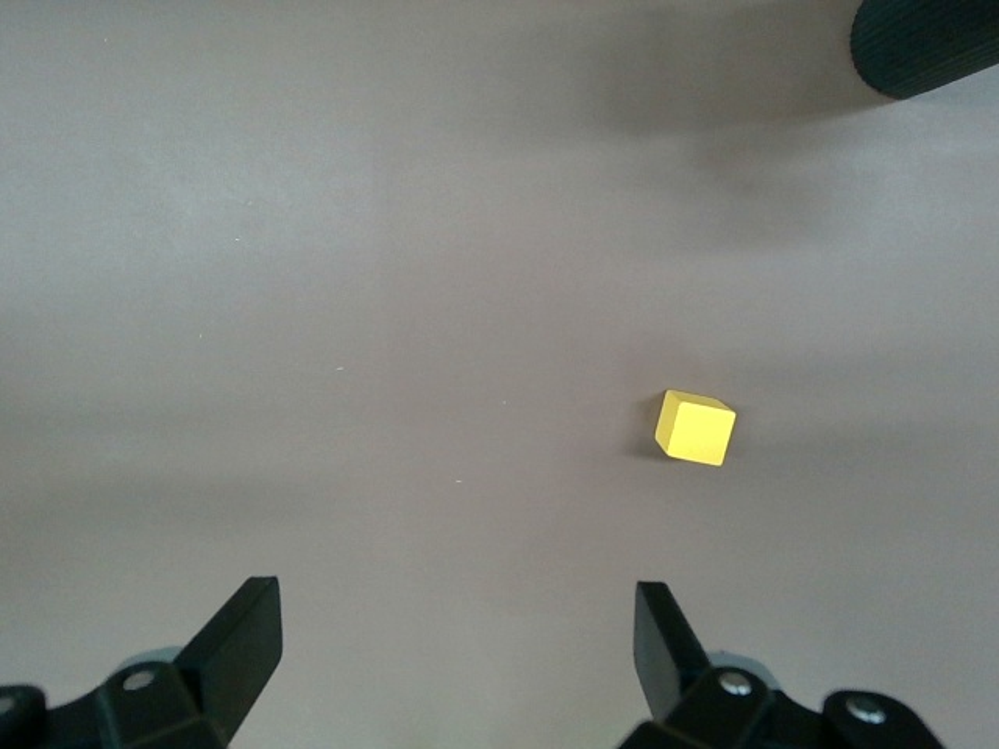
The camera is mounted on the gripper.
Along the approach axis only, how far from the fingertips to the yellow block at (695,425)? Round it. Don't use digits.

Fourteen inches.

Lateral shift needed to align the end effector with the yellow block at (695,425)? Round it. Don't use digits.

Right seven inches.

